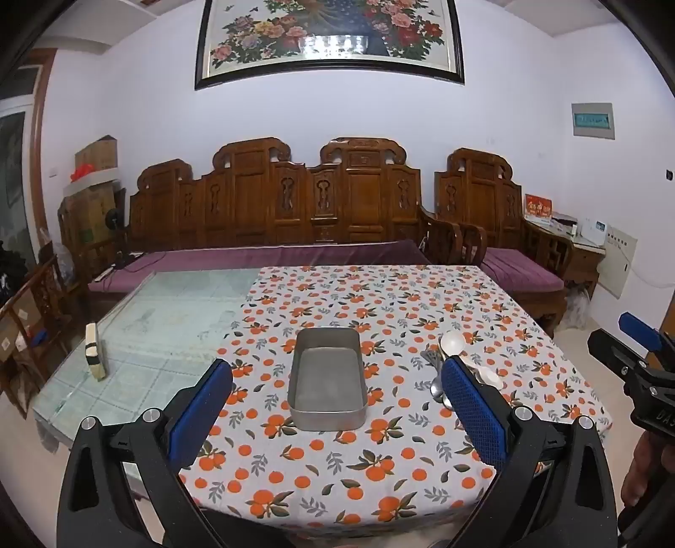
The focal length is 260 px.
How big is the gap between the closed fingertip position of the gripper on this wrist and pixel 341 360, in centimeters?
39.2

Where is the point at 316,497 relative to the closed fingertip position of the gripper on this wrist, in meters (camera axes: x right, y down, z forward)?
(-0.027, 0.244, 0.129)

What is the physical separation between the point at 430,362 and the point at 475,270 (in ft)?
1.926

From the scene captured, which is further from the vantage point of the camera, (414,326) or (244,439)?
(414,326)

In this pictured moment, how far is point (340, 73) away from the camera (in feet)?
3.968

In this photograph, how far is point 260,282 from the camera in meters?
0.826

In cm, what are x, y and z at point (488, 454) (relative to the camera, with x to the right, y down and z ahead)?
(5.0, 5.6, 6.2)

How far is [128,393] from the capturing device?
381 mm

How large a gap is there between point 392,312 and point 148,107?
2178 millimetres

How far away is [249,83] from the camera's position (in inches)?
47.85

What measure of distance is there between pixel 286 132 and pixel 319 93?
33.0 centimetres

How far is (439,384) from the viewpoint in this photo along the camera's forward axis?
1.432 feet

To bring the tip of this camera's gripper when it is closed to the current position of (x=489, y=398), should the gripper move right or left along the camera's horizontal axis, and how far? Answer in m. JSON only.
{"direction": "right", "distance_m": 0.056}

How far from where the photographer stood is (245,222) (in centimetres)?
151.2

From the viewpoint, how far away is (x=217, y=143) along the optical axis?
4.538 feet

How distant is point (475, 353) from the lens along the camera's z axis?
507mm

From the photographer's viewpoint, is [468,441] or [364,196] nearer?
[468,441]

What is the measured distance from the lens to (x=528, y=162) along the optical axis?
1357 mm

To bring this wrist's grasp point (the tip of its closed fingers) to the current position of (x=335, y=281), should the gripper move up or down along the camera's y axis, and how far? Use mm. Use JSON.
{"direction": "up", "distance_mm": 51}

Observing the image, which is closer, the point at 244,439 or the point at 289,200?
the point at 244,439

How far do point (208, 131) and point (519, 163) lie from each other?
85.83 inches

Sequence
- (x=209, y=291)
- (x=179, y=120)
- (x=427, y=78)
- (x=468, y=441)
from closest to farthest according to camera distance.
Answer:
1. (x=468, y=441)
2. (x=209, y=291)
3. (x=427, y=78)
4. (x=179, y=120)

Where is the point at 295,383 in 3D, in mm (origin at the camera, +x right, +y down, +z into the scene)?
(-74, 170, 430)

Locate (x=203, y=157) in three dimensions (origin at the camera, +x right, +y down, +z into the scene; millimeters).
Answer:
(-892, -872, 1417)

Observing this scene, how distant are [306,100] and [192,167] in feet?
2.875

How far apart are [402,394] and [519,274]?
3.445ft

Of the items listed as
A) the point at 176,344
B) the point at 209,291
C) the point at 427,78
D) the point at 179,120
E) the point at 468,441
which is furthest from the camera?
the point at 179,120
